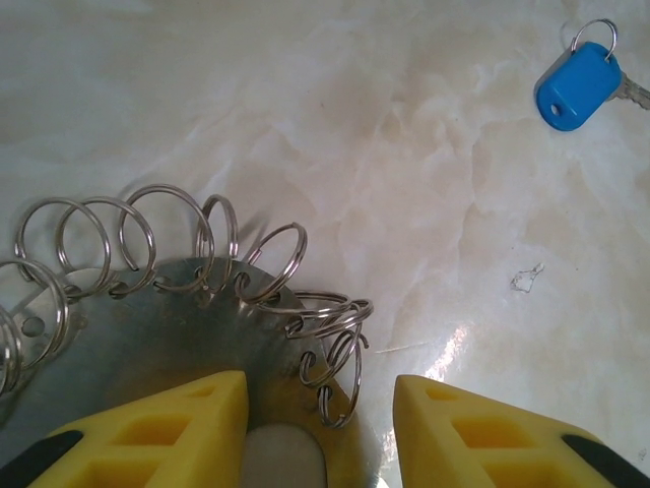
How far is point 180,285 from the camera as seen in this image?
0.326ft

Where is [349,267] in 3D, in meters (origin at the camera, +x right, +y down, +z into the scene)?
(0.009, 0.006, 0.114)

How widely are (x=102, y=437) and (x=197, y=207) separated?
0.191 ft

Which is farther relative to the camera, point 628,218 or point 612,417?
point 628,218

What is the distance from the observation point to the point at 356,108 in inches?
4.97

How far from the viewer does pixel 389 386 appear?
0.111 metres

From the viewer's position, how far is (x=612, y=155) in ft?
0.521

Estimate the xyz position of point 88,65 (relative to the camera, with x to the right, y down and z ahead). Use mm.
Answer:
(-60, -48, 104)

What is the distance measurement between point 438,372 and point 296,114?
0.285 ft

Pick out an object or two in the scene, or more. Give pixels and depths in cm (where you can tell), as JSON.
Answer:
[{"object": "keyring", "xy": [153, 305]}, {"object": "key", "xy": [577, 87], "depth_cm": 15.4}]

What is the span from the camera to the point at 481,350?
0.400 ft

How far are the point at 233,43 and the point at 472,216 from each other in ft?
0.302

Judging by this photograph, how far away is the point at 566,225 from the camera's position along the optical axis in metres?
0.143

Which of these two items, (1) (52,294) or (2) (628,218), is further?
(2) (628,218)

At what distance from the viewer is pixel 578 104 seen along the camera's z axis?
0.500 ft

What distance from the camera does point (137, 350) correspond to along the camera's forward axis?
9.4 centimetres

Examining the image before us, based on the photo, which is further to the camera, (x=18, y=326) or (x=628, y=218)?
(x=628, y=218)

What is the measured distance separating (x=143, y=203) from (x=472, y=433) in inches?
3.55
